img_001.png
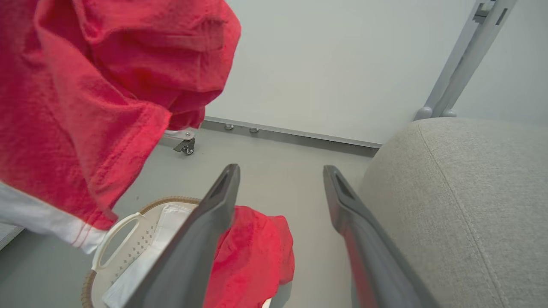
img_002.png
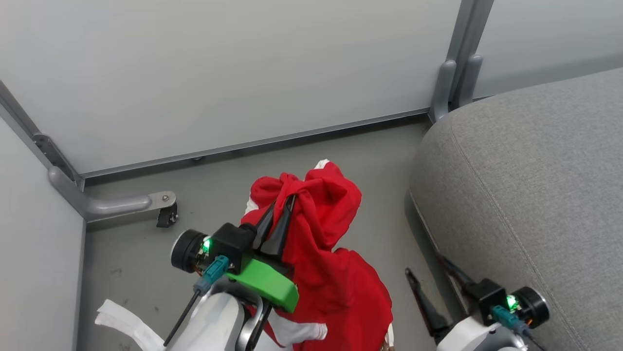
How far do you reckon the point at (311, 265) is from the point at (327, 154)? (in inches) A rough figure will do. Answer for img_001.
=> 16 inches
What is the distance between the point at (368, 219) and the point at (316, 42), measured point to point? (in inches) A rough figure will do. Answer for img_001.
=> 23 inches
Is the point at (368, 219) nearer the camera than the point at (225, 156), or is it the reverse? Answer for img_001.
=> The point at (368, 219)
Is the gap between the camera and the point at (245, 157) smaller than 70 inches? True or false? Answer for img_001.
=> True
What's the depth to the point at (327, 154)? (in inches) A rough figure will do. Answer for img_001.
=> 31 inches
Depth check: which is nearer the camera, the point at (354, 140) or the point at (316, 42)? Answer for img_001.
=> The point at (316, 42)
